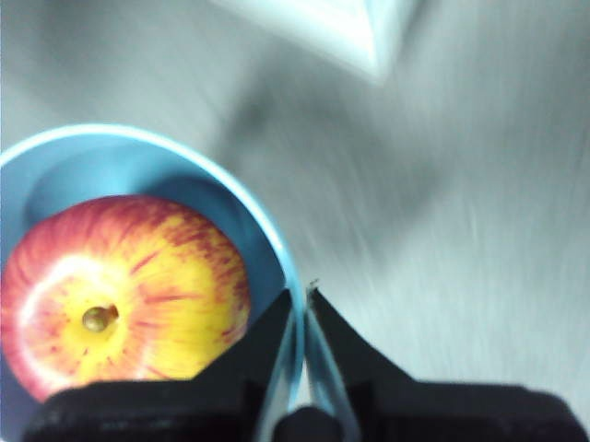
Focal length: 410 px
Tell me: point <6, 211> or point <337, 23>, which is nearer the camera?
Options: point <6, 211> | point <337, 23>
point <6, 211>
How much more distant than point <41, 139> is point <433, 253>?
Options: 95 millimeters | 158 millimeters
95 millimeters
Measure the red-yellow apple at pixel <124, 286> to point <252, 107>, straight line.
Options: 35 millimeters | 135 millimeters | 86 millimeters | 55 millimeters
135 millimeters
